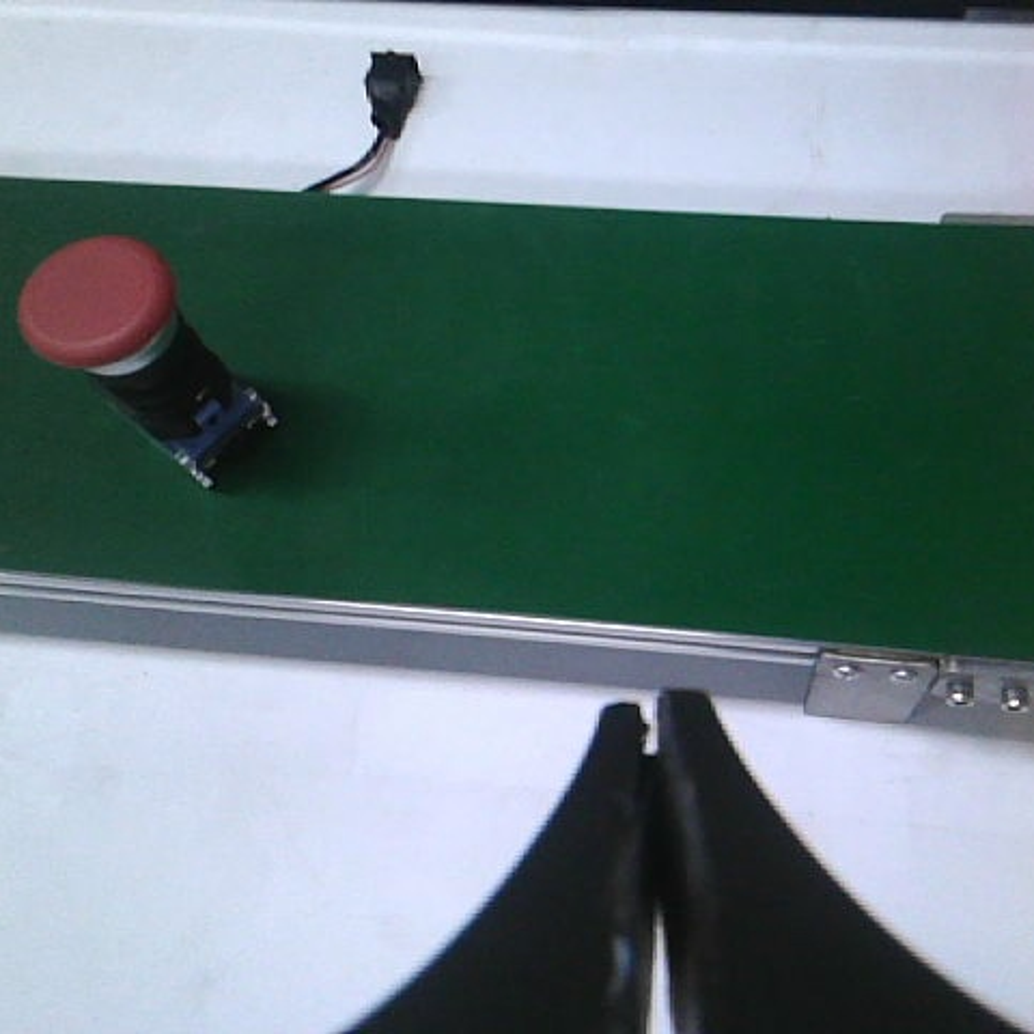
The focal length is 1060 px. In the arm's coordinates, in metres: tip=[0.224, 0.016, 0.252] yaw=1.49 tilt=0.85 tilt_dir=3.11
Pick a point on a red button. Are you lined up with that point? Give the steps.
Red button: pixel (100, 300)
Where the gripper would land, going straight down: (718, 961)
Error right in the picture ≈ -0.140 m
Error up in the picture ≈ 0.138 m
Picture right, in the arm's axes = (cos(yaw), sin(yaw)) = (cos(1.49), sin(1.49)) = (0.081, 0.997)
Picture up, in the arm's axes = (-sin(yaw), cos(yaw)) = (-0.997, 0.081)
Move = error right × picture right + error up × picture up = -0.140 × (0.081, 0.997) + 0.138 × (-0.997, 0.081) = (-0.149, -0.128) m
New position = tip + move = (0.224, 0.016) + (-0.149, -0.128) = (0.075, -0.112) m
Distance to move = √((-0.149)² + (-0.128)²) = 0.196 m
Lined up (within 0.02 m)? 0.196 ≥ 0.02, so no
